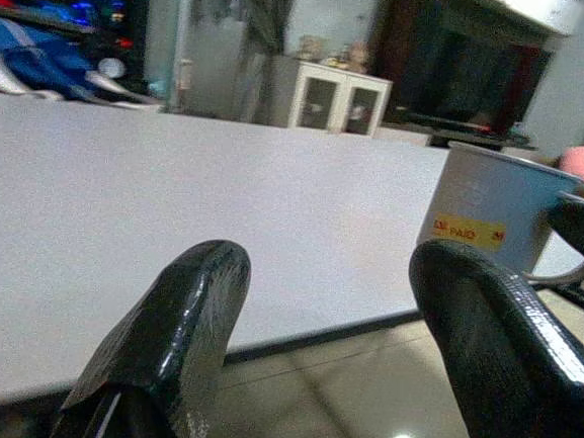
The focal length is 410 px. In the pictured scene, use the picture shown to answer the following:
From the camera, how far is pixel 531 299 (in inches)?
2.69

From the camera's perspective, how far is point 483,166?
23.1cm

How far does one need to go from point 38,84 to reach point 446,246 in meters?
0.92

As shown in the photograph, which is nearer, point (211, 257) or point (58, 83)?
point (211, 257)

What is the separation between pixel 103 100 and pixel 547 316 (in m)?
0.93

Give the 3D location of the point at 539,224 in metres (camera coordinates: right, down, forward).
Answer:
(0.140, 0.003, 0.229)

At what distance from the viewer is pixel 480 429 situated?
0.07 meters

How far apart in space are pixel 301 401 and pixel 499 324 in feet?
3.13

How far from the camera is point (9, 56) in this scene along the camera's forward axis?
76.8 centimetres

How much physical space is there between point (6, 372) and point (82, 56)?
84.9 centimetres

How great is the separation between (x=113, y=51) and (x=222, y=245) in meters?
1.06

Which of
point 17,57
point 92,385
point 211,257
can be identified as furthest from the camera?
point 17,57

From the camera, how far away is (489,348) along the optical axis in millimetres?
68

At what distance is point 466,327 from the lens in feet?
0.25

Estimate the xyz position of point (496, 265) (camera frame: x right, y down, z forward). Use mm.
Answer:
(40, 9, 80)

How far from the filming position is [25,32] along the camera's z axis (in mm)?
787

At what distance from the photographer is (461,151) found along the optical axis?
0.797 feet

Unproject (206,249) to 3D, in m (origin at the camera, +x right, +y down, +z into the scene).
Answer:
(-0.018, 0.006, 0.088)

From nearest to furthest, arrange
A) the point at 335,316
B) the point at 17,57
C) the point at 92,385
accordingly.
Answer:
the point at 92,385, the point at 335,316, the point at 17,57

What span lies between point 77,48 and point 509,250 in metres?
0.93

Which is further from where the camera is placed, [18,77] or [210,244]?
[18,77]

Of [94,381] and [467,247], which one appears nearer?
[94,381]

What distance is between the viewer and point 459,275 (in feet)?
0.27
